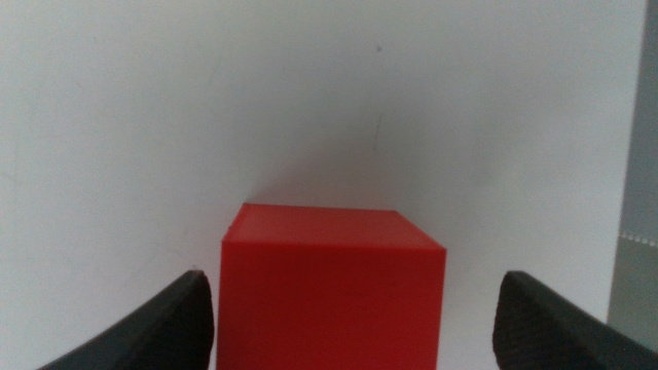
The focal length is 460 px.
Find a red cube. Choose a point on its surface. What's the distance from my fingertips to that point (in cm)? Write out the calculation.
Where the fingertips would meet: at (355, 307), depth ≈ 11.9 cm
Red cube: at (331, 288), depth ≈ 9.9 cm
Ahead = object depth - fingertip depth = 9.9 - 11.9 = -2.0 cm
Right of the fingertips ≈ -0.6 cm
Down from the fingertips ≈ -0.9 cm
Distance = √(ahead² + right² + down²) = √((-2.0)² + (-0.6)² + (-0.9)²) = 2.3 cm
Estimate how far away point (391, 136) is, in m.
0.15
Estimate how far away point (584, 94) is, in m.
0.15
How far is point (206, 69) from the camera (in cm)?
14.2
